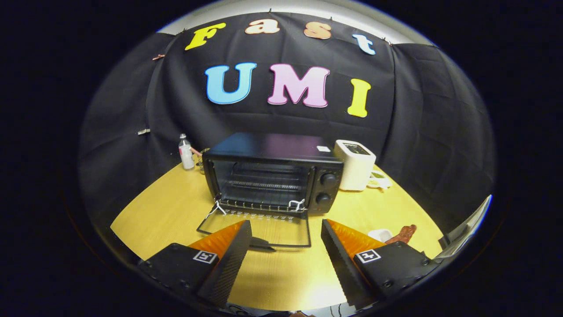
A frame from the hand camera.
Checking: how far is point [183, 126] from my camera right now? 0.733 m.
Is the separation between the black toaster oven at [272, 174] and the camera under 1.1 m? Yes.
Looking at this photo, what's the depth of the white toaster at [354, 165]? 0.459 m.
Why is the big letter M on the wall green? The letter M isn't green; it is pinkish purple.
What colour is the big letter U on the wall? Blue
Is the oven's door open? Yes, it's folded down.
I want the depth gap: how far behind the spot at [380, 234] is point [163, 182]? 0.228 m.
